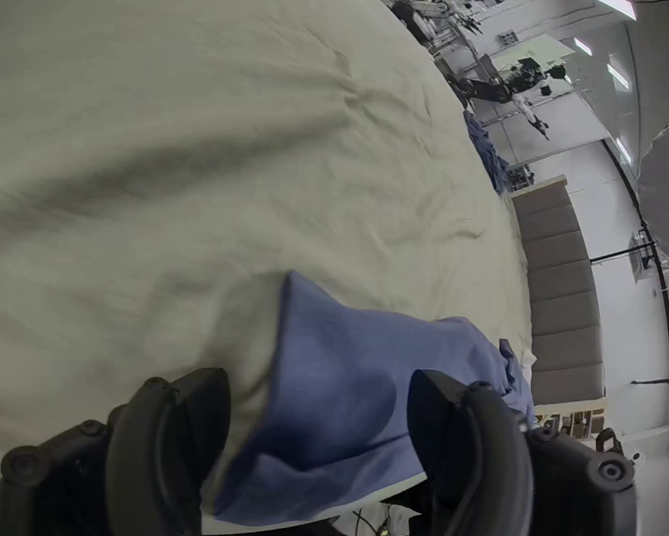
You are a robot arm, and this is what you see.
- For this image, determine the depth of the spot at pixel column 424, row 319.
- approximately 22.0 cm
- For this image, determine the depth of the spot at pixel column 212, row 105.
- approximately 11.0 cm
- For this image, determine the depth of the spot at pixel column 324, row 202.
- approximately 15.6 cm
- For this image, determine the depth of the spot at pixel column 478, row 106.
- approximately 315.2 cm
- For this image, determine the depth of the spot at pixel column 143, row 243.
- approximately 8.1 cm
